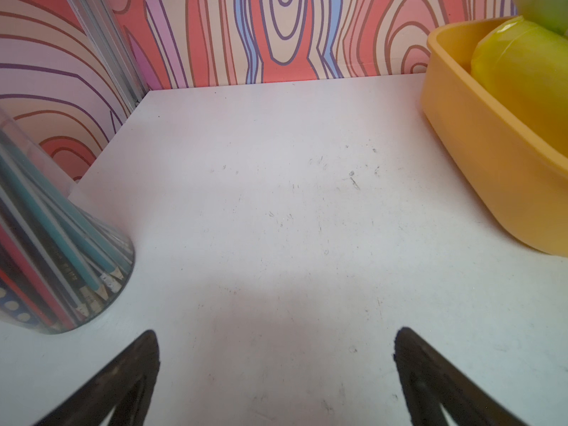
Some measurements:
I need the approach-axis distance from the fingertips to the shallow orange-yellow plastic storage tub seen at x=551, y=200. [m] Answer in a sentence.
For the fingertips to be even with the shallow orange-yellow plastic storage tub, the arm must advance 0.064 m.
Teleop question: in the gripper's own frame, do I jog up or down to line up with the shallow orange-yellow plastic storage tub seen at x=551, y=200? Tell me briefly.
It's up.
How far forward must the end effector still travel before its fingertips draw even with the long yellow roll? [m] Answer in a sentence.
Depth-wise, along the approach, the long yellow roll lies in front of the fingers by 0.113 m.
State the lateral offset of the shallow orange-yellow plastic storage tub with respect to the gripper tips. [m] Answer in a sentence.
The lateral shift required before the jaws line up with the shallow orange-yellow plastic storage tub is 0.163 m to the right.
